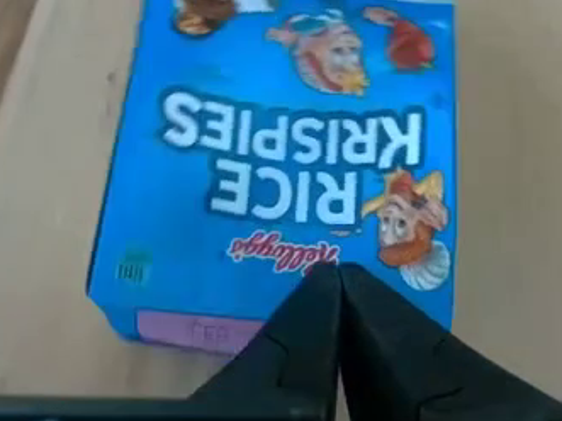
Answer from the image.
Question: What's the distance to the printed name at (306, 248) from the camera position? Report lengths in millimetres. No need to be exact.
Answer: 111 mm

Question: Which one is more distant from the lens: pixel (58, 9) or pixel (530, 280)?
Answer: pixel (58, 9)

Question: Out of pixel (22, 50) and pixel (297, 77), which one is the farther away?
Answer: pixel (22, 50)

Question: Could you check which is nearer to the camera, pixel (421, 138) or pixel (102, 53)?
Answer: pixel (421, 138)

